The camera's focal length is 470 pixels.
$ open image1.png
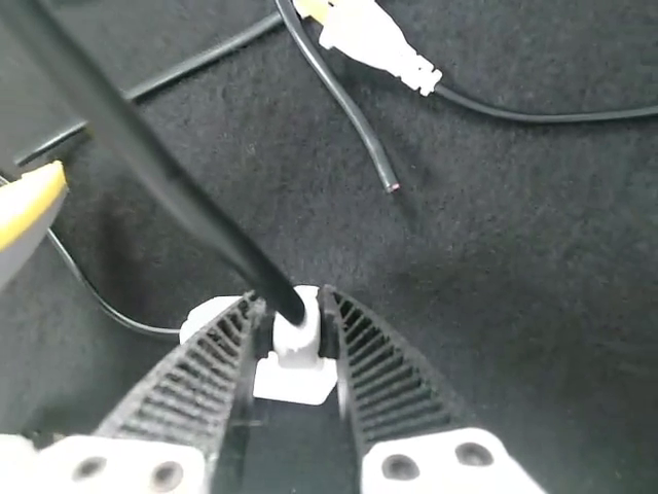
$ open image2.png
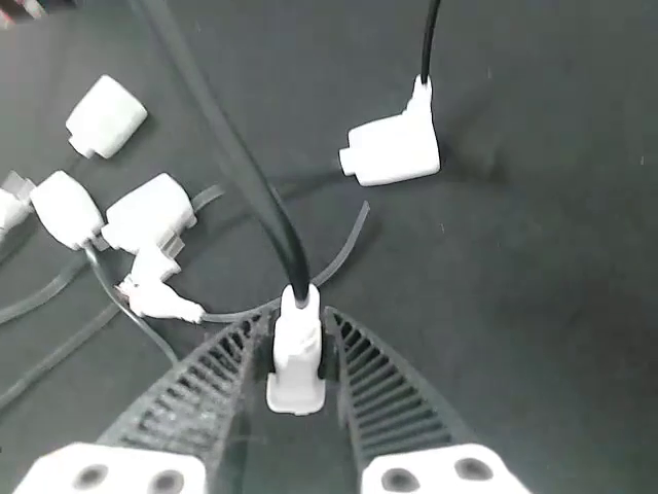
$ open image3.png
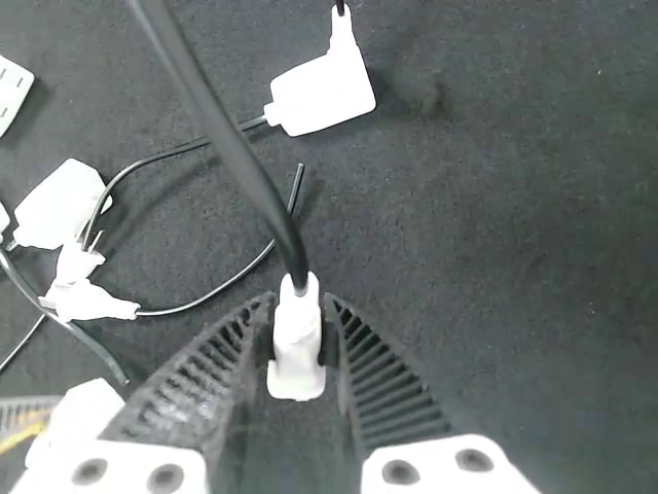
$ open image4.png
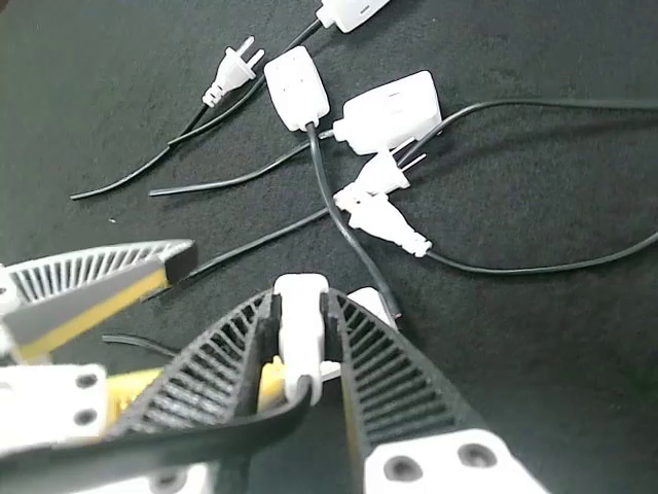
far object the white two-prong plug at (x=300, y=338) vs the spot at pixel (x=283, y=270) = spot at pixel (x=283, y=270)
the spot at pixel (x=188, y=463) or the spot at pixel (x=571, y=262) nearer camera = spot at pixel (x=188, y=463)
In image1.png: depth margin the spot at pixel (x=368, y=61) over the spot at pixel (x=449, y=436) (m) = 0.073
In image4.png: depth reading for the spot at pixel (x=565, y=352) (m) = 0.190
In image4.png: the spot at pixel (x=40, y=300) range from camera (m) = 0.160
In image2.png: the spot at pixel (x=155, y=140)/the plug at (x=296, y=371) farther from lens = spot at pixel (x=155, y=140)
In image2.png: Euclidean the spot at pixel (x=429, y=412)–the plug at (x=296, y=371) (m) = 0.041
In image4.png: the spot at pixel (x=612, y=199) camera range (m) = 0.203
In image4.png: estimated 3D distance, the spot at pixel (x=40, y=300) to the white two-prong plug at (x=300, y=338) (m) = 0.100
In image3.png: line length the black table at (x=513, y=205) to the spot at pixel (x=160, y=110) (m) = 0.198
